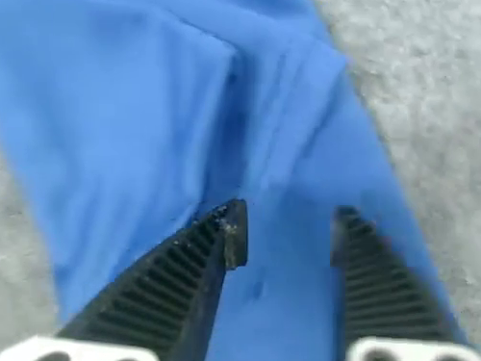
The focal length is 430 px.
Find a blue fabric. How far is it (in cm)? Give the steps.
Position in the image: (158, 75)
Opposite edges: (25, 194), (346, 63)
Size in pixels = √((346 − 25)² + (194 − 63)²) = 347 px
Real size ≈ 12.0 cm
Distance = focal length × real size ÷ size in pixels = 430 × 12.0 ÷ 347 = 14.9 cm
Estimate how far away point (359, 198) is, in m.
0.161
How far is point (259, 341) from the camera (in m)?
0.162
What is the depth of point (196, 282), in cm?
9.6
